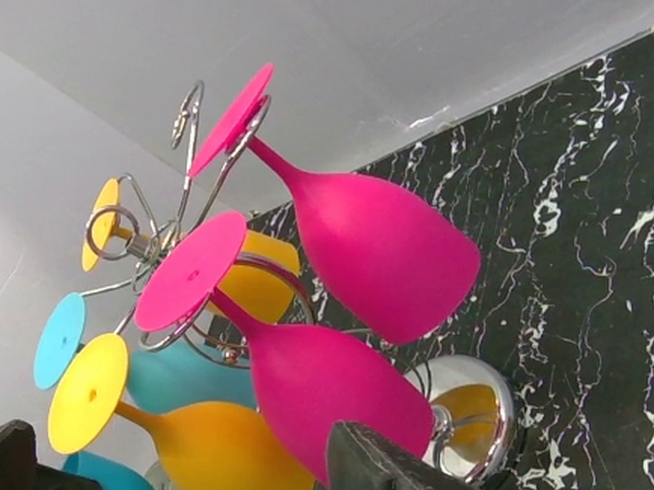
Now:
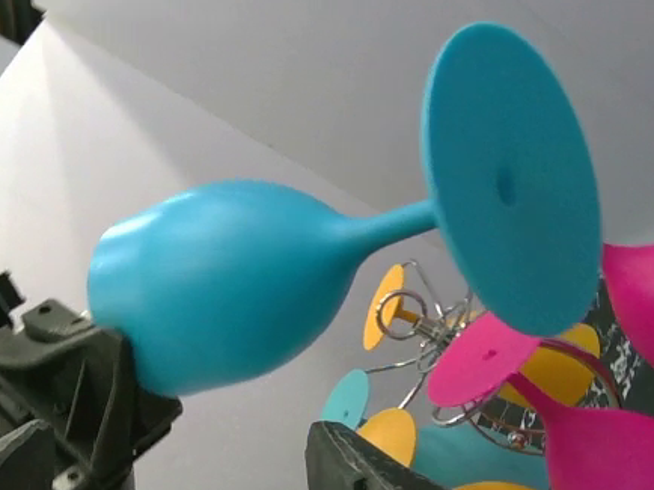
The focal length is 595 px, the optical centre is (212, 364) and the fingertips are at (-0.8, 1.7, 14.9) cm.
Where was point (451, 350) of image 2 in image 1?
[160, 271]
